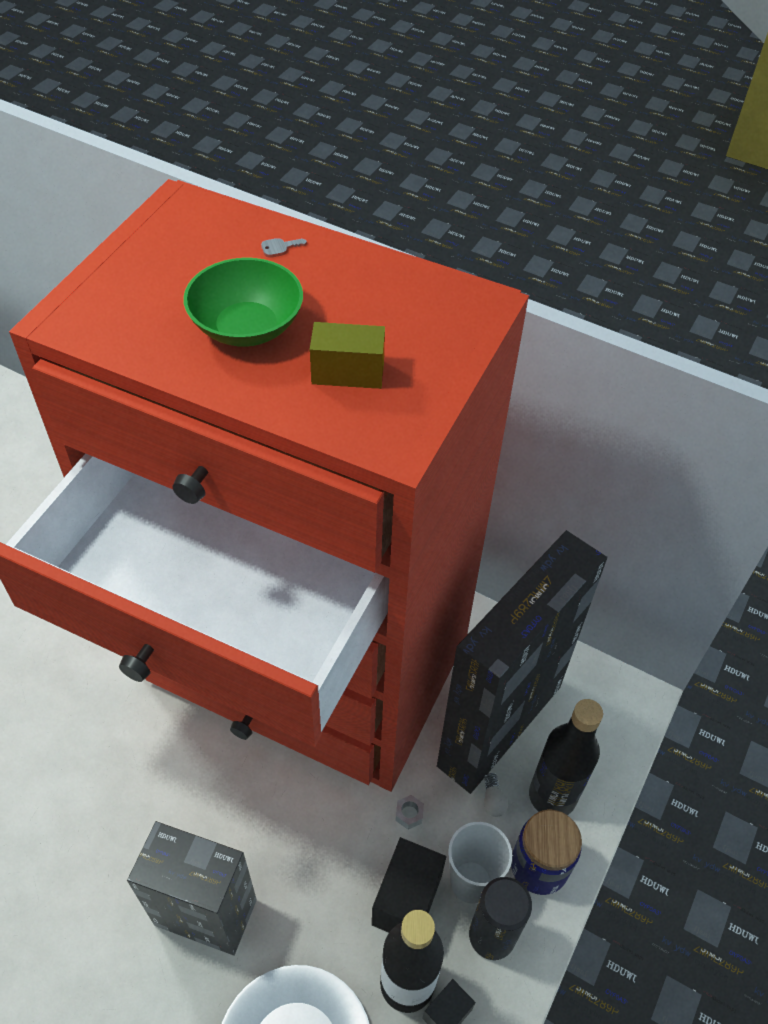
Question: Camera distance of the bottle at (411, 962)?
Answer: 93.0 centimetres.

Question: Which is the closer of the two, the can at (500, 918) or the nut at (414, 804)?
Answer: The can.

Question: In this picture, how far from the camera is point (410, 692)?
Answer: 106.0 centimetres.

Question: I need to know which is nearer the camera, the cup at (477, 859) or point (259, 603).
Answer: Point (259, 603).

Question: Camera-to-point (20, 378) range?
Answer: 161.4 centimetres.

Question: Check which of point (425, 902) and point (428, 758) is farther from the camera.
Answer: Point (428, 758).

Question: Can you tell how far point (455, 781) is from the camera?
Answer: 121.5 centimetres.

